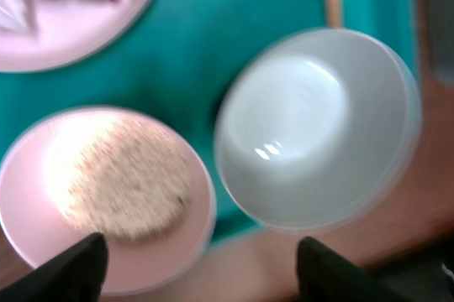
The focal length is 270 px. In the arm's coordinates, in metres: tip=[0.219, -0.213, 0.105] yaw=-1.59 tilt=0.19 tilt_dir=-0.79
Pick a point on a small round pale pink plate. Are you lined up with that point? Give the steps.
Small round pale pink plate: pixel (149, 262)
Spot straight below the gripper: (185, 164)
Offset right in the image ≈ -0.026 m
Offset up in the image ≈ -0.068 m
Image right, in the arm's axes = (cos(yaw), sin(yaw)) = (cos(-1.59), sin(-1.59)) = (-0.019, -1.000)
Image up, in the arm's axes = (-sin(yaw), cos(yaw)) = (1.000, -0.019)
Move = offset right · image right + offset up · image up = -0.026 · (-0.019, -1.000) + (-0.068) · (1.000, -0.019) = (-0.068, 0.027) m
Target = tip + move = (0.219, -0.213) + (-0.068, 0.027) = (0.151, -0.186) m
Length of the move = √((-0.068)² + 0.027²) = 0.073 m
Lined up (within 0.02 m)? 0.073 ≥ 0.02, so no
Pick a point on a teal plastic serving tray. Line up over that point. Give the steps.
Teal plastic serving tray: pixel (162, 74)
Spot straight below the gripper: (185, 164)
Offset right in the image ≈ -0.012 m
Offset up in the image ≈ 0.055 m
Image right, in the arm's axes = (cos(yaw), sin(yaw)) = (cos(-1.59), sin(-1.59)) = (-0.019, -1.000)
Image up, in the arm's axes = (-sin(yaw), cos(yaw)) = (1.000, -0.019)
Move = offset right · image right + offset up · image up = -0.012 · (-0.019, -1.000) + 0.055 · (1.000, -0.019) = (0.055, 0.011) m
Target = tip + move = (0.219, -0.213) + (0.055, 0.011) = (0.274, -0.202) m
Length of the move = √(0.055² + 0.011²) = 0.056 m
Lined up before the move (within 0.02 m)? 0.056 ≥ 0.02, so no
